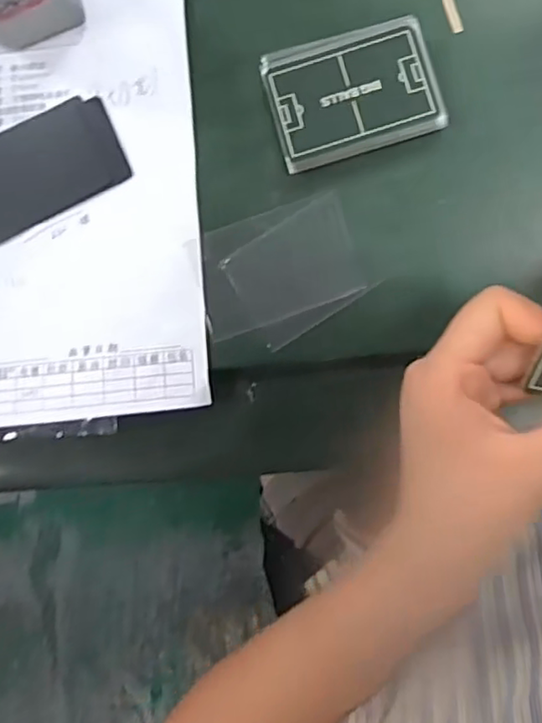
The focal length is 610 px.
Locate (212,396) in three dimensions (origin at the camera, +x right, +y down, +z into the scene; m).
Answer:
(-0.028, 0.014, 0.354)

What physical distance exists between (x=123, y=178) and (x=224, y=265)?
0.254 ft

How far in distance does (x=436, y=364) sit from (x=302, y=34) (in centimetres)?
20.8

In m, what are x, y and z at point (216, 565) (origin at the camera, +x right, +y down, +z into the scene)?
(-0.078, 0.333, 1.215)

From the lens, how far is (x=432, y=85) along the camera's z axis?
288mm

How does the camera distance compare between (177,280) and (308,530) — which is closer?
(177,280)

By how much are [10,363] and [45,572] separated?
3.382ft

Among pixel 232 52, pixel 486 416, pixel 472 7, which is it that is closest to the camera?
pixel 486 416

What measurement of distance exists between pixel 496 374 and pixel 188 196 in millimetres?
194

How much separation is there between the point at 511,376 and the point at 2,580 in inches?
49.50

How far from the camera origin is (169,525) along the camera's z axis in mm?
1212

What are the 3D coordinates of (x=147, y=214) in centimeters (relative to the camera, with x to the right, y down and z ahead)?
(-6.8, -8.5, 35.0)

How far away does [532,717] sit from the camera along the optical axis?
0.863ft

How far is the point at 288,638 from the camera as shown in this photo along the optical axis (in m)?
0.340

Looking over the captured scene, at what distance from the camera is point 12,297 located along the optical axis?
369 mm

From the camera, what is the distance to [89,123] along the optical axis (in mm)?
354

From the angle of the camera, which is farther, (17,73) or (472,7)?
(17,73)

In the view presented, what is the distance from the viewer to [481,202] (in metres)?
0.312

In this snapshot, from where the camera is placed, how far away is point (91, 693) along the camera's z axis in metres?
1.313

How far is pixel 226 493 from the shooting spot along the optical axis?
3.840ft

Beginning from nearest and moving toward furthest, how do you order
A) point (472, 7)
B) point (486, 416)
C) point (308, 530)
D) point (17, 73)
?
point (486, 416) < point (472, 7) < point (17, 73) < point (308, 530)

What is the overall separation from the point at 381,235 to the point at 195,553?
98.8 centimetres
